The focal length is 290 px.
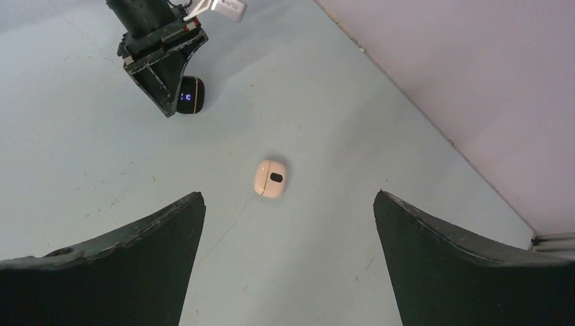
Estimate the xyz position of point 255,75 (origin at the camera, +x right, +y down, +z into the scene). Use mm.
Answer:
(-57, -148, 489)

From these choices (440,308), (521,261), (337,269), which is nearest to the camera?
(521,261)

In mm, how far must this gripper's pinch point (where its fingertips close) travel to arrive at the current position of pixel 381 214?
46

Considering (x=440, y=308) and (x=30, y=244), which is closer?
(x=440, y=308)

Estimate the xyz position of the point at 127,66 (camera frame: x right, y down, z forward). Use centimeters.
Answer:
(-18.3, -11.0, 32.5)

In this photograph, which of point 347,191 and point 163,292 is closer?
point 163,292

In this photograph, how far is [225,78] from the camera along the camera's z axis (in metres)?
0.469

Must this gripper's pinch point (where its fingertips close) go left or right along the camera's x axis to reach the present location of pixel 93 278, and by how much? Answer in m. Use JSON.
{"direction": "left", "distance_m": 0.044}

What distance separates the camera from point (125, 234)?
0.090 meters

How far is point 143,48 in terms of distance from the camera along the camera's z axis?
0.317 metres

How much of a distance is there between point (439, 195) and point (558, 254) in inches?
11.09

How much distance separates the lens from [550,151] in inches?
19.37

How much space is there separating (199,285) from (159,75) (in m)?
0.262

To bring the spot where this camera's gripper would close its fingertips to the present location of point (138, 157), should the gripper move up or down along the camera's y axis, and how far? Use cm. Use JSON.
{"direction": "up", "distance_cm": 2.6}

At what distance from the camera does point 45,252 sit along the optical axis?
0.322 m

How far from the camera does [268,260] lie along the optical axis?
398 mm

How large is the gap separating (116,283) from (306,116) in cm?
44.2

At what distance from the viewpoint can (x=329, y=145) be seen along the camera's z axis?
1.610 feet

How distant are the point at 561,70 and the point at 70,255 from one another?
589 millimetres

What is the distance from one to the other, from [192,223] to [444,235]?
0.100m

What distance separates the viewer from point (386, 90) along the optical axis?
0.579 m

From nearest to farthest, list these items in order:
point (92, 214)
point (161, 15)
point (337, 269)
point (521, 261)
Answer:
point (521, 261)
point (161, 15)
point (92, 214)
point (337, 269)

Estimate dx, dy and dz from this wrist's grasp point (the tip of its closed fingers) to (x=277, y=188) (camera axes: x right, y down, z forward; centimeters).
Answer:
(-1.7, 1.7, 26.4)

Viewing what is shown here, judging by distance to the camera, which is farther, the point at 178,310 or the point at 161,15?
the point at 161,15

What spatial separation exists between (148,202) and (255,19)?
36.9cm

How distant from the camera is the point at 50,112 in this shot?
369 mm

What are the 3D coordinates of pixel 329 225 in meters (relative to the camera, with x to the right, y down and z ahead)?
(0.060, 0.092, 0.443)
